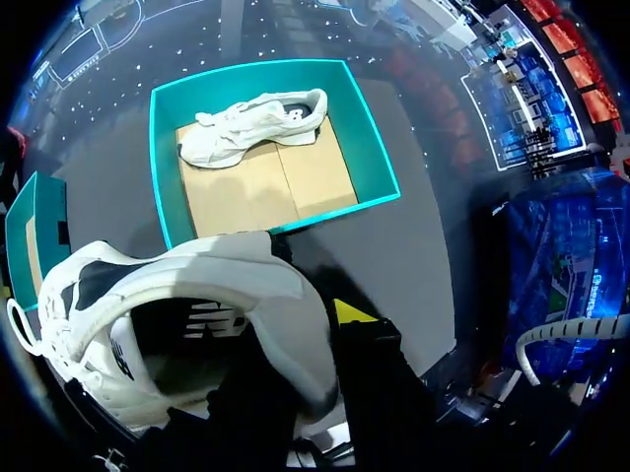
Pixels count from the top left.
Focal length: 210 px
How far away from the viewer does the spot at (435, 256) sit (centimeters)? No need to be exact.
Around 55 centimeters.
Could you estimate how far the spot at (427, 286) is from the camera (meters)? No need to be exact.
That's 0.53 meters.
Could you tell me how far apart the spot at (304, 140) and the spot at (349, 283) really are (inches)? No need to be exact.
My estimate is 13 inches.
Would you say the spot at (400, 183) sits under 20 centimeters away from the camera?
No.
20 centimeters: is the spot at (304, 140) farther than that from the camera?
Yes.
